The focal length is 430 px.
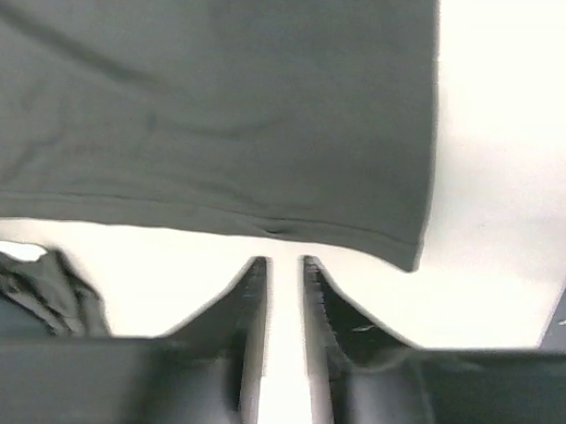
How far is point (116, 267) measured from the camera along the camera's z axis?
369 millimetres

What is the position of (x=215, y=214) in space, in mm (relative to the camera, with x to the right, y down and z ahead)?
(-45, 1, 286)

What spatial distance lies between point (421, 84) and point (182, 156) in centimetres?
14.4

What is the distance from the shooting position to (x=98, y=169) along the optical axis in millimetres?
290

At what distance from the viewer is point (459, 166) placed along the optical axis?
0.217 meters

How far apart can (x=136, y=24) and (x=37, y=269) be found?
25.4 centimetres

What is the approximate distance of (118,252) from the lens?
1.156ft

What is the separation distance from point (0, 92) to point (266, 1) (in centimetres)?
19.1

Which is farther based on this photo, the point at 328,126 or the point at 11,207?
the point at 11,207

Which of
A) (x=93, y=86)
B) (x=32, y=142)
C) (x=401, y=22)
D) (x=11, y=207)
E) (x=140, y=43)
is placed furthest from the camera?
(x=11, y=207)

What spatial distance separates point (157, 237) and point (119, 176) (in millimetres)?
58

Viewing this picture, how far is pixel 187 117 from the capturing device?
0.242m

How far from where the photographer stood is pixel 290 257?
0.975 ft

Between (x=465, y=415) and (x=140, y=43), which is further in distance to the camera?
(x=140, y=43)

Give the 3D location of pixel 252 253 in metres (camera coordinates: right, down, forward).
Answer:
(-0.022, 0.030, 0.306)

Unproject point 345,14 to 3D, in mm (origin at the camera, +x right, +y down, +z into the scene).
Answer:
(27, -85, 184)

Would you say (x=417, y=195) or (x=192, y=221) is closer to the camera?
(x=417, y=195)

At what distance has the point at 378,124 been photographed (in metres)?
0.213

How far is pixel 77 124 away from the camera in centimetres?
26.9

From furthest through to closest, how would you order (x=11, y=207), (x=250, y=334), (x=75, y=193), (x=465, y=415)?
(x=11, y=207) → (x=75, y=193) → (x=250, y=334) → (x=465, y=415)

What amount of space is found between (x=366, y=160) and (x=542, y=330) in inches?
6.75

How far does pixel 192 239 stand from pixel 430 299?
0.173 metres

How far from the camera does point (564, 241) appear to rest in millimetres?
229
